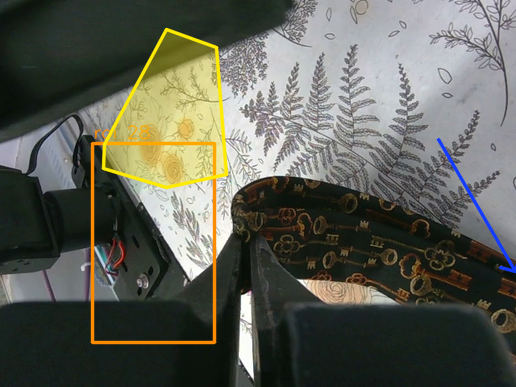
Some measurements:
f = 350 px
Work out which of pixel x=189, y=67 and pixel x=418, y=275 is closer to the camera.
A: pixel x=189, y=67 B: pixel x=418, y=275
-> B
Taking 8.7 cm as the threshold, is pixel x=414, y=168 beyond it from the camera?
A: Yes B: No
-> A
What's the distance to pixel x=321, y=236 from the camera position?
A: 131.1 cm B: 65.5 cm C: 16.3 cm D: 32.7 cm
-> C
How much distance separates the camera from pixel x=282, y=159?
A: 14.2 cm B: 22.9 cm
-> B
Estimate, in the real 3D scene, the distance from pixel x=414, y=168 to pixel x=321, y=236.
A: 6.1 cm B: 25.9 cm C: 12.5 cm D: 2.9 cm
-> A
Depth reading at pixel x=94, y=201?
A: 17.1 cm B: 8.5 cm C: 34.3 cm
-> C
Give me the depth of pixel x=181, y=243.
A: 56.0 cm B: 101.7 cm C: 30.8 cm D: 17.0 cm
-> C
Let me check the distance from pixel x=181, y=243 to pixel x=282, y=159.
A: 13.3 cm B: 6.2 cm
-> A
